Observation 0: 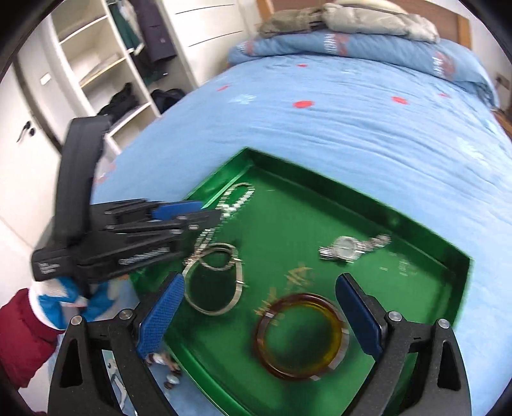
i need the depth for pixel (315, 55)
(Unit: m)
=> Depth: 0.694 m.
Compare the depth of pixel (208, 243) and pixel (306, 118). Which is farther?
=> Pixel (306, 118) is further away.
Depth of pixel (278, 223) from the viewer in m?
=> Around 0.213 m.
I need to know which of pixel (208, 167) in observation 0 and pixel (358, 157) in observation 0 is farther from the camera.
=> Pixel (208, 167) in observation 0 is further away.
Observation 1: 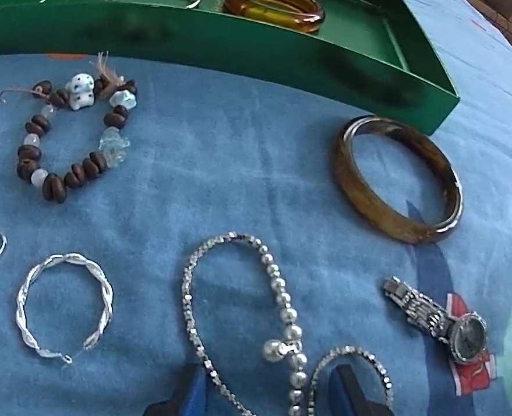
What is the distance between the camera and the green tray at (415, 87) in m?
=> I'd estimate 0.181 m.
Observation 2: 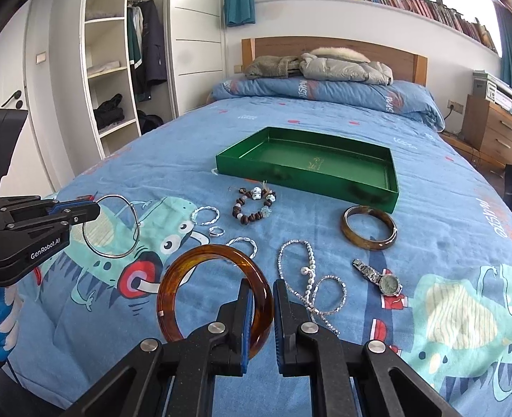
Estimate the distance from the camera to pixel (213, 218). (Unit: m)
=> Roughly 0.295 m from the viewpoint.
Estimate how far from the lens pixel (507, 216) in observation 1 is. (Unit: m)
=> That's 0.191 m.
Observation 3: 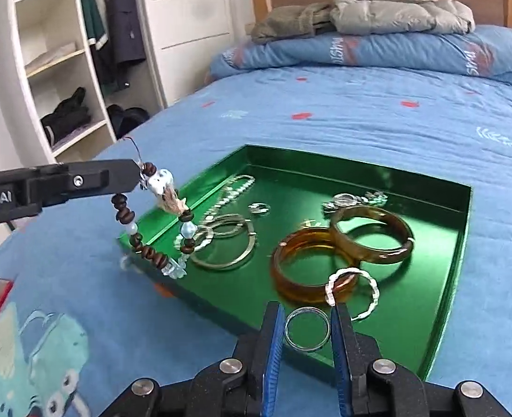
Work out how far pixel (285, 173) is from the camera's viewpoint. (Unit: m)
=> About 0.374 m.
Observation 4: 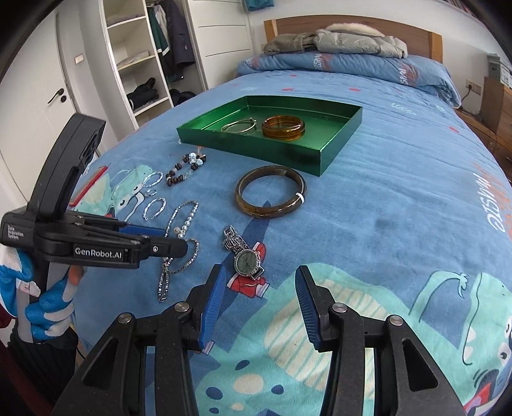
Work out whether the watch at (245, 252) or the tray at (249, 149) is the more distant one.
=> The tray sits farther back.
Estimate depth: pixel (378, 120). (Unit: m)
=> The depth is 0.331 m.
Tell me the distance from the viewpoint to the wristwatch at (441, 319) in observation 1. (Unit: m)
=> 0.133 m from the camera.
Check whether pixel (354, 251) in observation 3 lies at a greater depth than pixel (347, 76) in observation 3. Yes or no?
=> No
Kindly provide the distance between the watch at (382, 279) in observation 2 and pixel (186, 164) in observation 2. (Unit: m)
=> Close to 0.409 m.
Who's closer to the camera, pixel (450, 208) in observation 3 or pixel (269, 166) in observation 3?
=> Pixel (450, 208) in observation 3 sits closer.
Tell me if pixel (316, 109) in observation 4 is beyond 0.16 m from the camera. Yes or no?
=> Yes
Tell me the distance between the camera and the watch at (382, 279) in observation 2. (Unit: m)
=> It's 0.186 m away.
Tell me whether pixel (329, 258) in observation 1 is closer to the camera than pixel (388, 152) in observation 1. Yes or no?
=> Yes
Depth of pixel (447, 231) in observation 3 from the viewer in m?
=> It's about 0.229 m away.
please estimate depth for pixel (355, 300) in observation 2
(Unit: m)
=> The camera is 0.177 m from pixel (355, 300) in observation 2.
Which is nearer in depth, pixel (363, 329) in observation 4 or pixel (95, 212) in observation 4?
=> Pixel (363, 329) in observation 4 is closest.
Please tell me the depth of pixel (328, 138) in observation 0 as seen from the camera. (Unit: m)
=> About 0.279 m from the camera.
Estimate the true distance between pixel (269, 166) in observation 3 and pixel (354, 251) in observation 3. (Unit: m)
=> Just about 0.211 m.
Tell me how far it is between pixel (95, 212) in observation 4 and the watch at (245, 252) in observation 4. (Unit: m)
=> approx 0.346 m
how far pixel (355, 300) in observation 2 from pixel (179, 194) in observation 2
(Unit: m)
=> Approximately 0.299 m.
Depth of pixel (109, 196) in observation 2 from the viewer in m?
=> That's 0.369 m.
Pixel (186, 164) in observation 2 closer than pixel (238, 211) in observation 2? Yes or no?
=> No
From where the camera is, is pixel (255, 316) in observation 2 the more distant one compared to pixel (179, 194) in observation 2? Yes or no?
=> No
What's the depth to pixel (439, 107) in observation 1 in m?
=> It's about 0.187 m away.
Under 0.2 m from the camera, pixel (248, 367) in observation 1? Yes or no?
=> Yes
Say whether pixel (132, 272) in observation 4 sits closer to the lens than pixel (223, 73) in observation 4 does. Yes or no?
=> Yes
